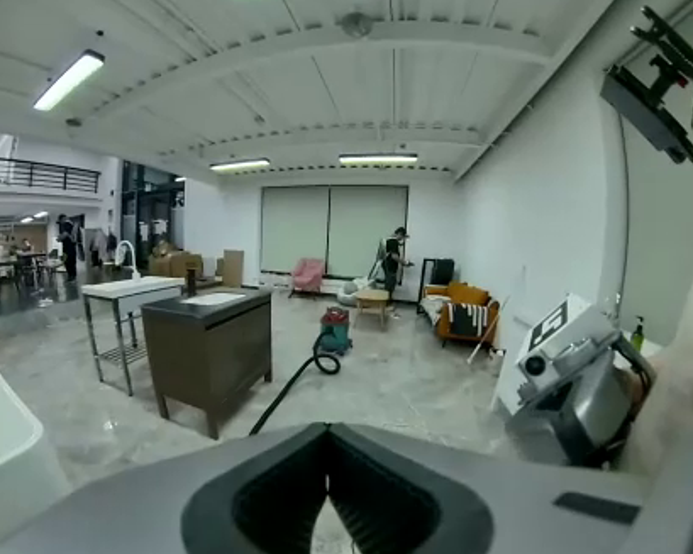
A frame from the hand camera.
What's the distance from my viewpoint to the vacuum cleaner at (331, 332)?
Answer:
approximately 263.5 centimetres
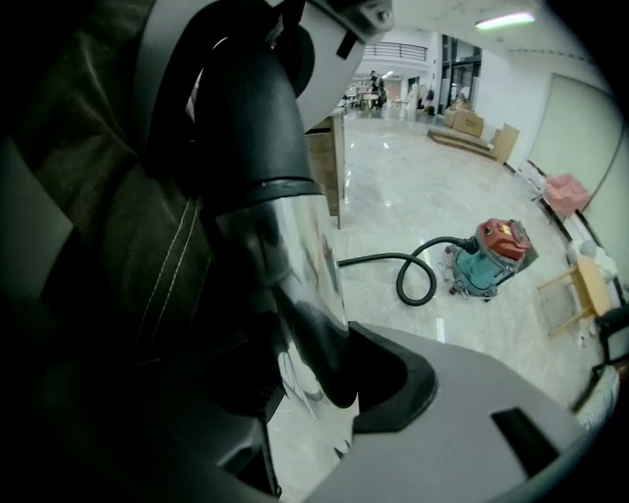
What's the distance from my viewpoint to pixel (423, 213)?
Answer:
approximately 109.6 centimetres
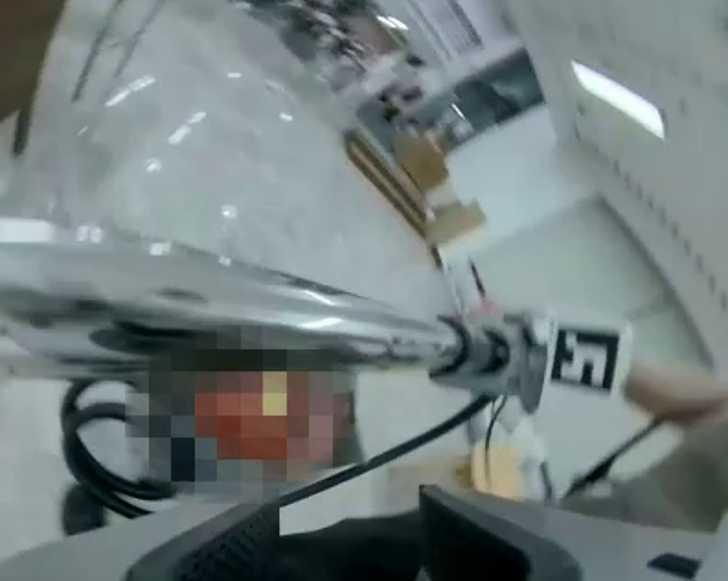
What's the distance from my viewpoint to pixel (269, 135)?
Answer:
approximately 203.3 centimetres
